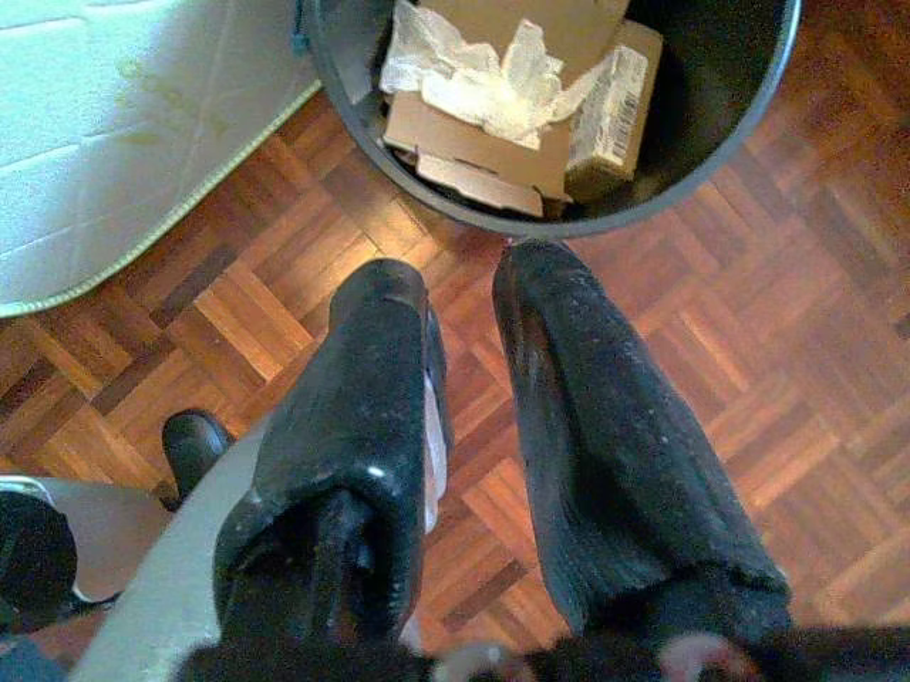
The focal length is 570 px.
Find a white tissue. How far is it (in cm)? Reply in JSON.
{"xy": [514, 98], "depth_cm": 48.8}
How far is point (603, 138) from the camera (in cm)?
44.6
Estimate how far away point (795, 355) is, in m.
0.659
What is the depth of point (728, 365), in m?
0.660
